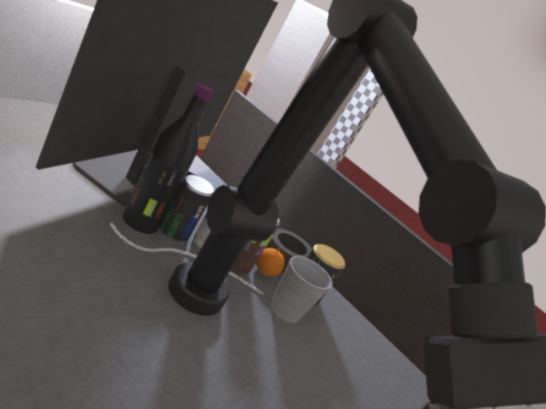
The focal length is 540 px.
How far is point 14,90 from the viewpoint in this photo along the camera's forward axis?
3.944ft

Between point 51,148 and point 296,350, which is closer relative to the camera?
point 51,148

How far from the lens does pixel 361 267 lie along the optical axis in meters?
1.51

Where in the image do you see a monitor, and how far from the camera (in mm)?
[147,81], 999 mm

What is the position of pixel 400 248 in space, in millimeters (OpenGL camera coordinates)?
(336, -118, -1448)

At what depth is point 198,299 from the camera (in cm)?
88.6

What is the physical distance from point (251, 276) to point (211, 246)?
0.784ft

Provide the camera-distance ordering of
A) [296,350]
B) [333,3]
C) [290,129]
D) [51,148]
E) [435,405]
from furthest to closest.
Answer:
[296,350] → [51,148] → [290,129] → [333,3] → [435,405]

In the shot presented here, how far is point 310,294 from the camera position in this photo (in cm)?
98.5

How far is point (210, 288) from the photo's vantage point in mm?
905

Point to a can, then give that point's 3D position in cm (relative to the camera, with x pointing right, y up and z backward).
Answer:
[187,208], at (-16.4, -0.9, -102.4)

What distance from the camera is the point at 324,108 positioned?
75.2cm

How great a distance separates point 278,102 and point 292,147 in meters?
1.56

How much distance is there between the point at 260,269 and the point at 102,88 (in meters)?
0.47

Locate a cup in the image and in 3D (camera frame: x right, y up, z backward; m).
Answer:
[298,290], at (0.046, -0.157, -0.984)

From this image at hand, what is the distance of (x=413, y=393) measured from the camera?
1039 mm

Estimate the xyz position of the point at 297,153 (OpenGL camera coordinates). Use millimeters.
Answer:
(36, 74, -789)

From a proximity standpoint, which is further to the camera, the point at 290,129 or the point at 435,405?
the point at 290,129

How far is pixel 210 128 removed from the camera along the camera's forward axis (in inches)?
54.91

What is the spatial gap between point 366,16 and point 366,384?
0.64 metres
